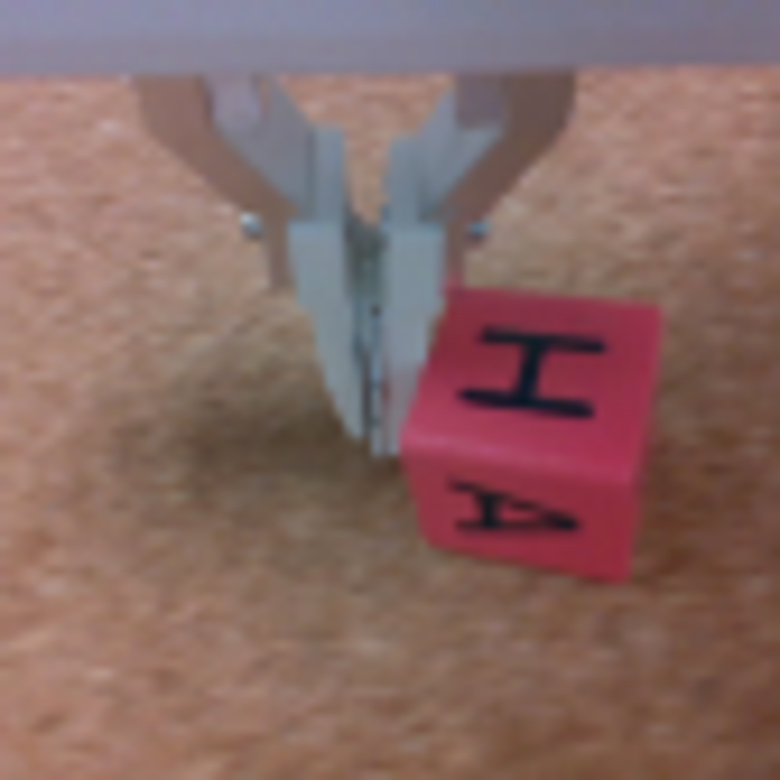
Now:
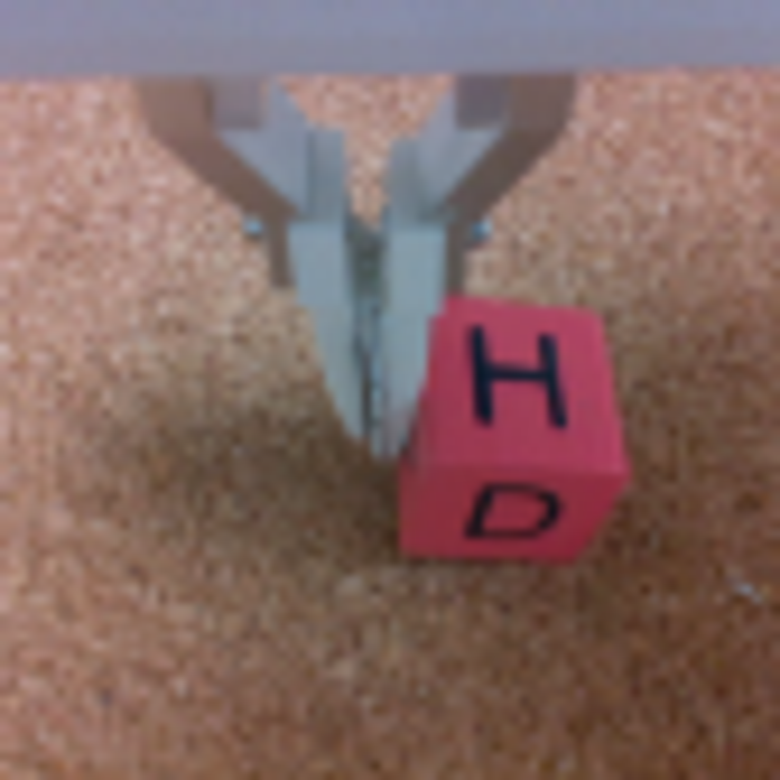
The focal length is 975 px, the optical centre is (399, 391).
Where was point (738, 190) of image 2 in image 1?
out of view
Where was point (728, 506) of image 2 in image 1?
out of view
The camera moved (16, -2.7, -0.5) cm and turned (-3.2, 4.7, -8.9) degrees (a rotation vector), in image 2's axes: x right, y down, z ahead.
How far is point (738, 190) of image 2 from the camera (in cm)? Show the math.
Match in image 1: out of view, so can't triangulate
Depth: about 24.7 cm
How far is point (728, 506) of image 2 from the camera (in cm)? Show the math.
Match in image 1: out of view, so can't triangulate
Depth: about 19.7 cm
